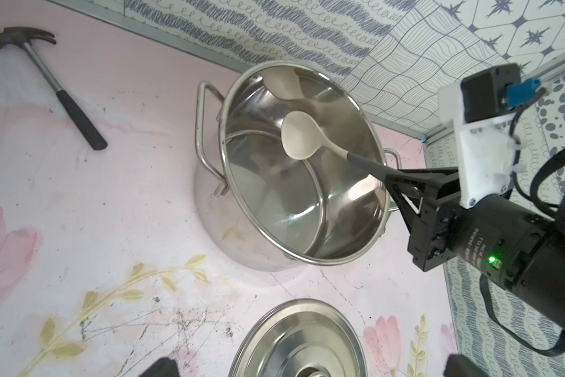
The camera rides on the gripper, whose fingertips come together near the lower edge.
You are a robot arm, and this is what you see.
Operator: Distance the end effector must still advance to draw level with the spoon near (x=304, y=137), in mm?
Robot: Something like 429 millimetres.
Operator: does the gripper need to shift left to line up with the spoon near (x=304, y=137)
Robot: yep
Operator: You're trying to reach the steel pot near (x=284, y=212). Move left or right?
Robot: That's left.
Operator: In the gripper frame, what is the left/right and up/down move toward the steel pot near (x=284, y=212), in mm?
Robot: Move 48 millimetres left and 142 millimetres down.
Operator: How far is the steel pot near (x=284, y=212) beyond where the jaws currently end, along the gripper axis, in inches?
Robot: The steel pot near (x=284, y=212): 15.6 inches.
